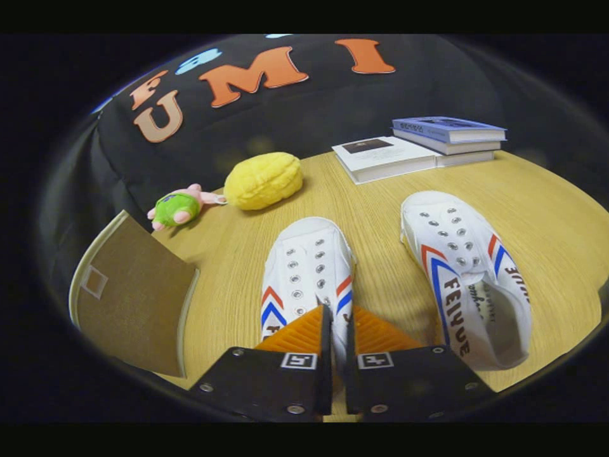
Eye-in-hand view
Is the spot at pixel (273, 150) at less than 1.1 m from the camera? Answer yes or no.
yes

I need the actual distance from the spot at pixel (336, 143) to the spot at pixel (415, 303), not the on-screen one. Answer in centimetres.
approx. 66.8 cm

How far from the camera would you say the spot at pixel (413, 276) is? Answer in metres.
approx. 0.171 m

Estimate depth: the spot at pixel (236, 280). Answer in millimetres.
approx. 264 mm

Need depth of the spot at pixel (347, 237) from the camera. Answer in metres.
approx. 0.251 m

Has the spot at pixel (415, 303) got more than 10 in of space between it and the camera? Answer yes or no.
no

